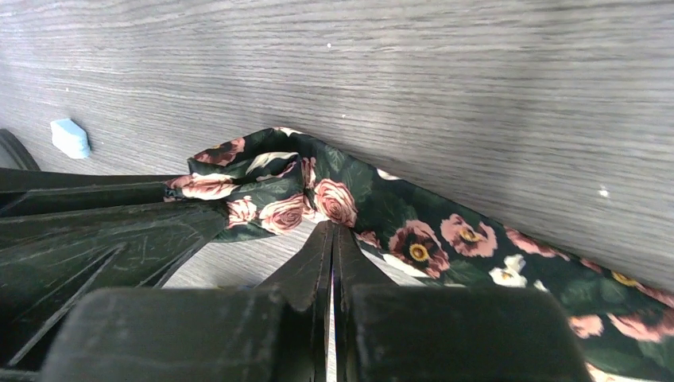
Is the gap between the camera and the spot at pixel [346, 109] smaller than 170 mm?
yes

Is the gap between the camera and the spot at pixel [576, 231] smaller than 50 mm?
no

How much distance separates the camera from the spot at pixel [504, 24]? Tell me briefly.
93 mm or so.

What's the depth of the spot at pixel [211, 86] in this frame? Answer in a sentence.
It's about 167 mm away.

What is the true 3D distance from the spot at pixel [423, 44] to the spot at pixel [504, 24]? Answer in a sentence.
I'd say 23 mm.

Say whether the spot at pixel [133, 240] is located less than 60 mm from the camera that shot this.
no

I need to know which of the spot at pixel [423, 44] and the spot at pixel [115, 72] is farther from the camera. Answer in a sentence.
My answer is the spot at pixel [115, 72].

